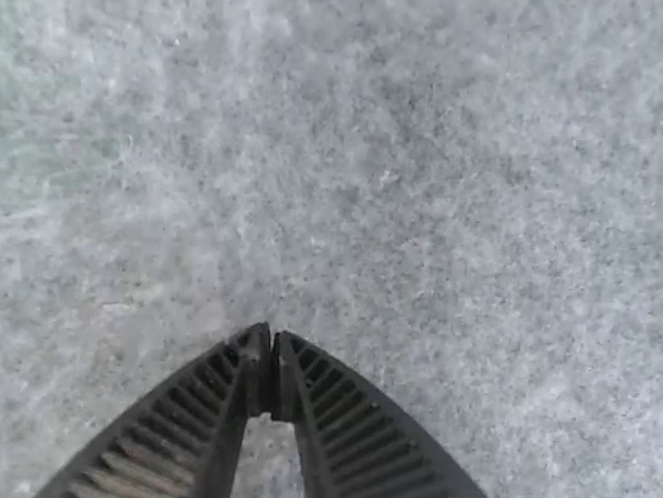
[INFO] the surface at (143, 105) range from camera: 126 mm
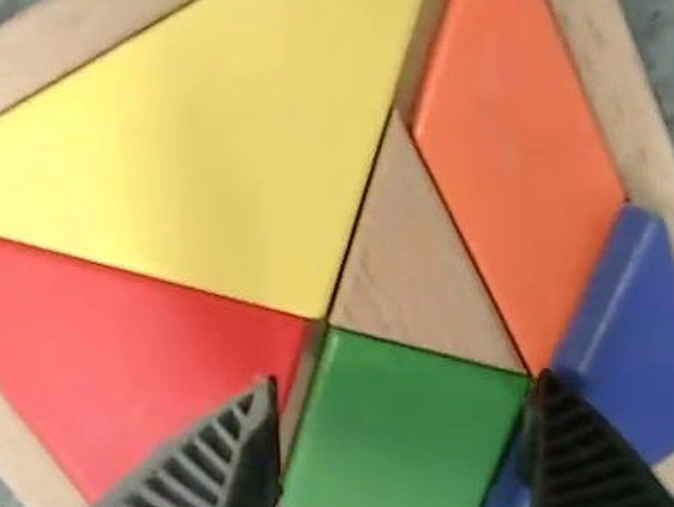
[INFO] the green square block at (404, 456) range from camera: 121 mm
